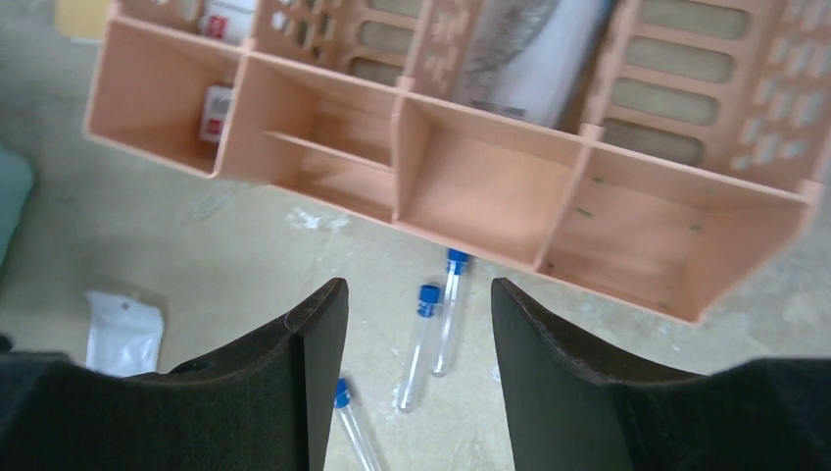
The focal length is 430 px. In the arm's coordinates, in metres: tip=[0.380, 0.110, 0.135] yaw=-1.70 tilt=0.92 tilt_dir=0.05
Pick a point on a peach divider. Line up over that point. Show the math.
Peach divider: pixel (490, 187)
Going straight down, the gripper lands at: (461, 267)
Error right in the picture ≈ 0.019 m
Error up in the picture ≈ 0.045 m
Picture right, in the arm's axes = (cos(yaw), sin(yaw)) = (cos(-1.70), sin(-1.70)) = (-0.129, -0.992)
Picture up, in the arm's axes = (-sin(yaw), cos(yaw)) = (0.992, -0.129)
Move = error right × picture right + error up × picture up = 0.019 × (-0.129, -0.992) + 0.045 × (0.992, -0.129) = (0.042, -0.025) m
Target = tip + move = (0.380, 0.110) + (0.042, -0.025) = (0.422, 0.085) m
Distance to move = √(0.042² + (-0.025)²) = 0.049 m
Lined up before the move (within 0.02 m)? 0.049 ≥ 0.02, so no
